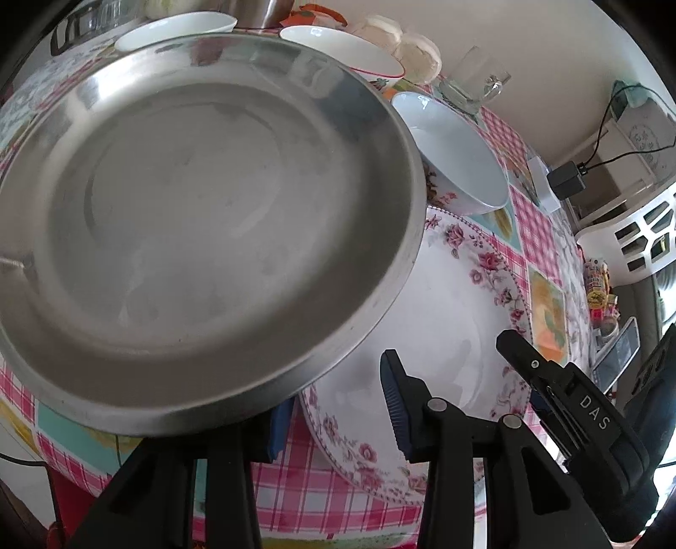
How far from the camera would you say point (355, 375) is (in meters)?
0.128

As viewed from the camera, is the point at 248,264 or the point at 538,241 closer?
the point at 248,264

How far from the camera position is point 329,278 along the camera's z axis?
105 millimetres

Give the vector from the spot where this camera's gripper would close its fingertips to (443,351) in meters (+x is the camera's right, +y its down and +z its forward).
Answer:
(0.069, 0.004, 0.024)

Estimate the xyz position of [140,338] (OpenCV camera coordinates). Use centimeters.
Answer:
(-7.4, 1.8, 7.6)

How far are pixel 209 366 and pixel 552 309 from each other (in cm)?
35.1

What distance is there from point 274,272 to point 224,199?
0.044m

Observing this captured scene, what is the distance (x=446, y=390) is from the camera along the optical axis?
14.7 cm

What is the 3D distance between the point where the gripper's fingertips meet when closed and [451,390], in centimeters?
8.2

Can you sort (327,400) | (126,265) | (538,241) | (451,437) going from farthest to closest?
(538,241) > (327,400) > (126,265) > (451,437)

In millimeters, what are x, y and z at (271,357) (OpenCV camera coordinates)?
(-19, 20, 73)

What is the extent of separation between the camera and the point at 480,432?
62 millimetres

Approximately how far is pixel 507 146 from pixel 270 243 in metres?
0.483

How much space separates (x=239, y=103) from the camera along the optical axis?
0.126 metres

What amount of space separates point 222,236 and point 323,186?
0.057 metres

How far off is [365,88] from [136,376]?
0.181 meters

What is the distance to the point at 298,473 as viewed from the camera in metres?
0.106

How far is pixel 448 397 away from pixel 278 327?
120 millimetres

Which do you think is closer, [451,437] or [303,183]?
[451,437]

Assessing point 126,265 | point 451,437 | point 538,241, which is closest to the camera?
point 451,437

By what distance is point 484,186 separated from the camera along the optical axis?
17.5 centimetres

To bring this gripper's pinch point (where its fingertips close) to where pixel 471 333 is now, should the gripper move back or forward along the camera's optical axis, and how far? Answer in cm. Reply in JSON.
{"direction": "forward", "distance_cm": 3.6}

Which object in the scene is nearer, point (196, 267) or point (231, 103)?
point (196, 267)

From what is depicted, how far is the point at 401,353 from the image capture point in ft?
0.468

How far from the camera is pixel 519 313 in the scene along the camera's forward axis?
0.543ft

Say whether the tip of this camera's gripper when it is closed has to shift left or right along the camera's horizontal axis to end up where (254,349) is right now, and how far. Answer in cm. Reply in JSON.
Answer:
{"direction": "left", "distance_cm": 2.7}

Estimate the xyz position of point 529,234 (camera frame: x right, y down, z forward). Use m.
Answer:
(0.248, -0.073, 0.263)
